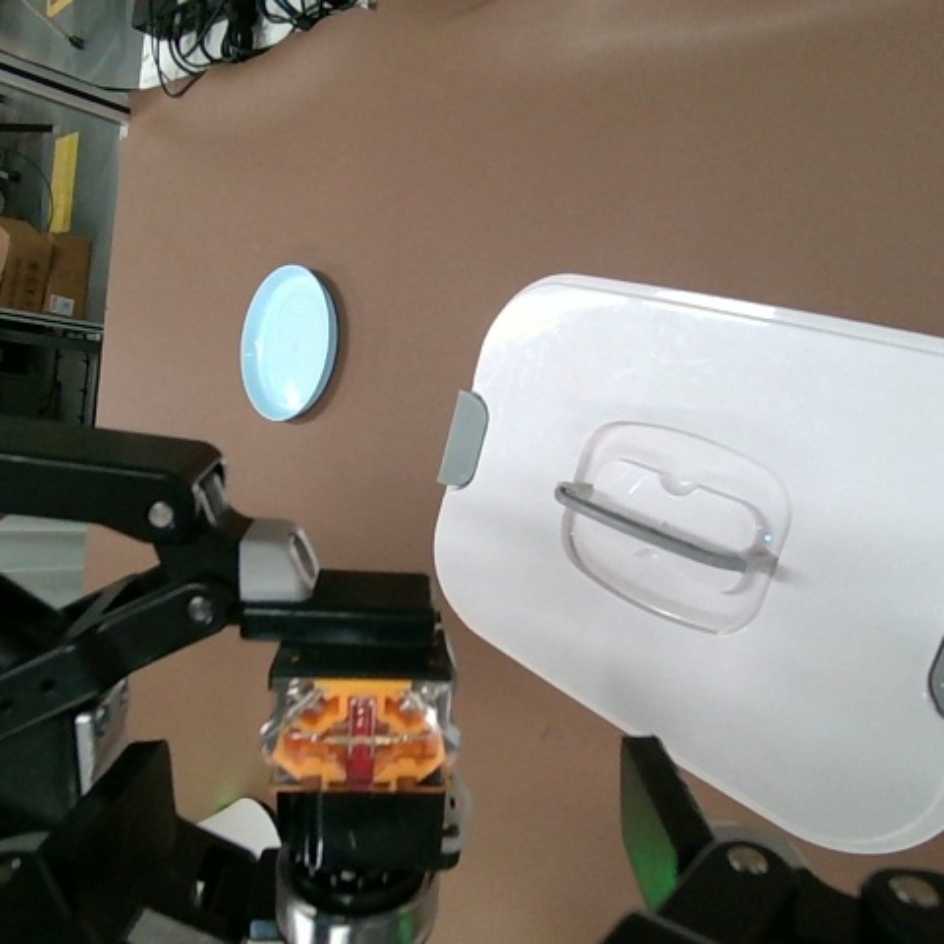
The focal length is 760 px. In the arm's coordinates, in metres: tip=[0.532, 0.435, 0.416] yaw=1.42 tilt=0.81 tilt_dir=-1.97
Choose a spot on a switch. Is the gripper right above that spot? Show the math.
Switch: pixel (366, 738)
Going straight down, the gripper lands at: (828, 625)
Offset right in the picture ≈ 0.020 m (measured parallel to the ground, though from here the point appears left of the landing spot)
Offset up in the picture ≈ 0.012 m (measured parallel to the ground, though from here the point appears below the landing spot)
Picture right, in the arm's axes = (cos(yaw), sin(yaw)) = (cos(1.42), sin(1.42)) = (0.150, 0.989)
Picture up, in the arm's axes = (-sin(yaw), cos(yaw)) = (-0.989, 0.150)
Move = offset right × picture right + offset up × picture up = 0.020 × (0.150, 0.989) + 0.012 × (-0.989, 0.150) = (-0.009, 0.022) m
New position = tip + move = (0.532, 0.435) + (-0.009, 0.022) = (0.523, 0.457) m
Distance to move = √((-0.009)² + 0.022²) = 0.024 m
Lined up (within 0.02 m)? 0.024 ≥ 0.02, so no
